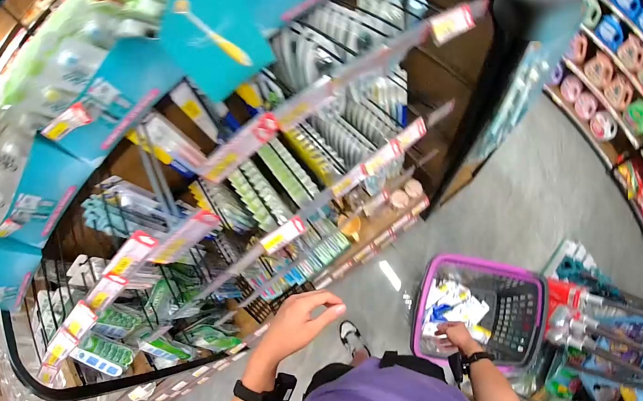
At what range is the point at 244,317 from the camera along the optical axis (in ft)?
3.75

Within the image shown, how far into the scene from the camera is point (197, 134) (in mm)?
570

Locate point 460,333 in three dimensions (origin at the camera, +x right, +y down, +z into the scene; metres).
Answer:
(0.355, 0.326, 0.602)

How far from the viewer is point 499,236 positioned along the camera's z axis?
1.47 metres

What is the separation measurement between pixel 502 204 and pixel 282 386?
1.69 metres

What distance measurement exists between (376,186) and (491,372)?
578 mm

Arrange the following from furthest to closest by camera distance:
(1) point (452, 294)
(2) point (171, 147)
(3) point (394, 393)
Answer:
1. (1) point (452, 294)
2. (2) point (171, 147)
3. (3) point (394, 393)

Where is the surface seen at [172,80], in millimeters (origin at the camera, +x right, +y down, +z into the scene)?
(-225, -191, 367)

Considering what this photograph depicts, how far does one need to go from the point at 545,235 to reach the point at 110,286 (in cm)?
209.2

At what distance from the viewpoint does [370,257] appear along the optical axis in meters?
1.43

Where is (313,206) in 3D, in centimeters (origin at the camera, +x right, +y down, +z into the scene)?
(-1.8, 1.4, 63.8)

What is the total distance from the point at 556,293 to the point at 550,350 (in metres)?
0.43

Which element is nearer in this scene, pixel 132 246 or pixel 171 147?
pixel 132 246

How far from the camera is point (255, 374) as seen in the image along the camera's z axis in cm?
36.3

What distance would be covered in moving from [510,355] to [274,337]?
119.5cm

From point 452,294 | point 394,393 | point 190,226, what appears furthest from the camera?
point 452,294

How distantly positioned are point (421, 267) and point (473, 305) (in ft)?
1.21

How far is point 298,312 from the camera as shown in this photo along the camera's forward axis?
0.39 metres

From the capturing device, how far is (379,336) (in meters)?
1.36

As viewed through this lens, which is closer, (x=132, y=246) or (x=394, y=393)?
(x=132, y=246)

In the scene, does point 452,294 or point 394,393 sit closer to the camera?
point 394,393

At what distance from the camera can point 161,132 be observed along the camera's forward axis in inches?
18.04

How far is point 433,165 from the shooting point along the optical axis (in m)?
1.03
